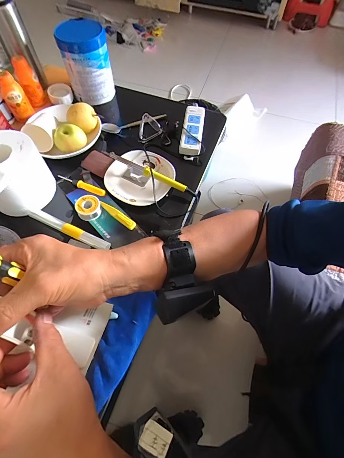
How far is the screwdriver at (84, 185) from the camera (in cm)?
62.0
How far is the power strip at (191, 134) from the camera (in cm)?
70.7
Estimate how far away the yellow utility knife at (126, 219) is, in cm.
58.0
